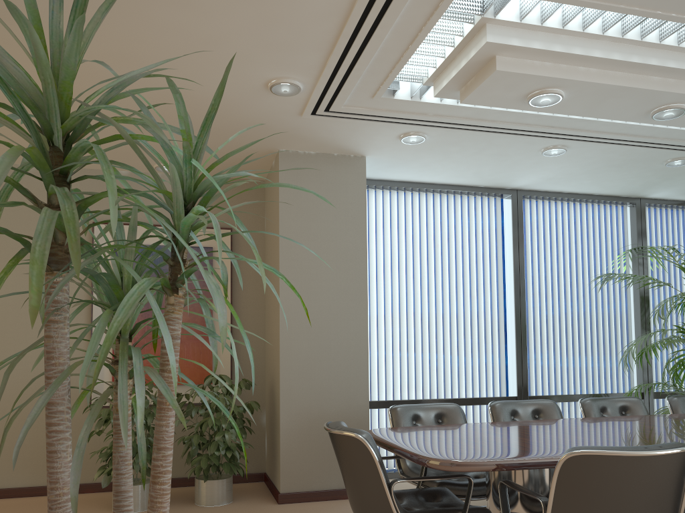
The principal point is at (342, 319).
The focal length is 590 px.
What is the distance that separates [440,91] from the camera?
382cm

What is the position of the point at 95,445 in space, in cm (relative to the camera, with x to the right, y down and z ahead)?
(-229, 117, 548)

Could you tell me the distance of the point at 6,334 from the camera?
5.34 m

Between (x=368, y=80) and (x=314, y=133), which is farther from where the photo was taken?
(x=314, y=133)

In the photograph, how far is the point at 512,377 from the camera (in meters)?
6.41

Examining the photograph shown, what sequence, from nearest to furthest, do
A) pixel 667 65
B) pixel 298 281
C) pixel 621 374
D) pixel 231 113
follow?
pixel 667 65
pixel 231 113
pixel 298 281
pixel 621 374

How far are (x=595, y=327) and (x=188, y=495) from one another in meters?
4.75

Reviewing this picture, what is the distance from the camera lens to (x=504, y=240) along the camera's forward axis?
21.5 ft

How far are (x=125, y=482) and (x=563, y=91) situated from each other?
3.48 m

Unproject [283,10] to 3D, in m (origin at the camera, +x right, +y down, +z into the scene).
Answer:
(-0.30, -1.61, 3.07)

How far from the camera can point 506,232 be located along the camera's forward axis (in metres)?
6.56

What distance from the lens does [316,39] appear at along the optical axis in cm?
335

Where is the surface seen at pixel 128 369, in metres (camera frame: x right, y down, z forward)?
(-0.47, 0.11, 1.30)

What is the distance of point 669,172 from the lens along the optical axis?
232 inches

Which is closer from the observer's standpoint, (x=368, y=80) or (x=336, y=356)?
(x=368, y=80)

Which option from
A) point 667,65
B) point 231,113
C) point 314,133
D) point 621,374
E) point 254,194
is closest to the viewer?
point 667,65

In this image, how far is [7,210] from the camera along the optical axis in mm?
5410

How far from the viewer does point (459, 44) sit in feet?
11.2

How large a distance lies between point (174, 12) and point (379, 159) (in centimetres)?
265

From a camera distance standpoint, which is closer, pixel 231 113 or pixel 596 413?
pixel 231 113

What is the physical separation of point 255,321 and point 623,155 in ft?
12.5

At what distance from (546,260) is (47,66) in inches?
246

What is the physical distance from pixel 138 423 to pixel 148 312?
4777 mm
